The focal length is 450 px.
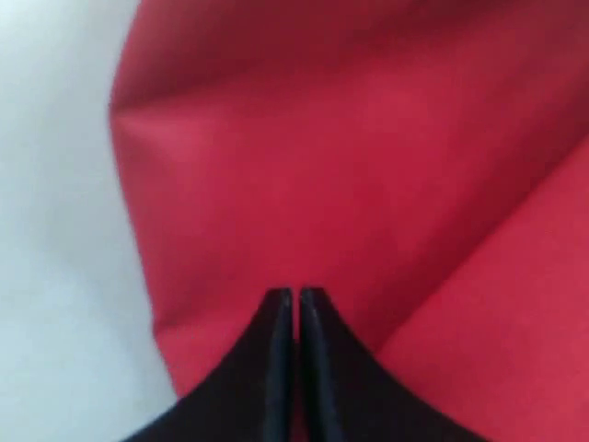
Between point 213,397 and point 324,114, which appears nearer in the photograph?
point 213,397

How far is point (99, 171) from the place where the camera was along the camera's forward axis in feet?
0.55

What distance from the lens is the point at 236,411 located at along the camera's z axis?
6.5cm

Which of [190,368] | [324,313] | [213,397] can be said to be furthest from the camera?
[190,368]

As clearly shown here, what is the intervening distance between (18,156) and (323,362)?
0.15 meters

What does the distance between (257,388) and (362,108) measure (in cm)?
10.9

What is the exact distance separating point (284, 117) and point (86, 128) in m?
0.08

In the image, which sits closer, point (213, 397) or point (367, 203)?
point (213, 397)

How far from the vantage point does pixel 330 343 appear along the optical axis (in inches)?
3.44

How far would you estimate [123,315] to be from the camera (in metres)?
0.15

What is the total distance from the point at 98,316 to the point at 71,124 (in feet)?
0.24

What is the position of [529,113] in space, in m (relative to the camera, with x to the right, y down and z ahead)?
(0.079, -0.029, 0.152)

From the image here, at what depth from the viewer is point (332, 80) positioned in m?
0.16

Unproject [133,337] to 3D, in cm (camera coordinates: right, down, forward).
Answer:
(-5.2, 4.5, 14.9)

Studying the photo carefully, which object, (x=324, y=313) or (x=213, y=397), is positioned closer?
(x=213, y=397)

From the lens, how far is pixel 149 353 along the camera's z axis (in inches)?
5.83

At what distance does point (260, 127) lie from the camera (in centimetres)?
15.7

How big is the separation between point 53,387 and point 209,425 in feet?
0.37

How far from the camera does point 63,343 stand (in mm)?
151

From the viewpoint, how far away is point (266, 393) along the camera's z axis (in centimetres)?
7.0

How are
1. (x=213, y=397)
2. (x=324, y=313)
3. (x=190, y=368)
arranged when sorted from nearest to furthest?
(x=213, y=397), (x=324, y=313), (x=190, y=368)

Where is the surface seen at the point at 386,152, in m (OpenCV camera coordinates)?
(0.032, -0.017, 0.155)

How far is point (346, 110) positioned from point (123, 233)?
0.09 meters
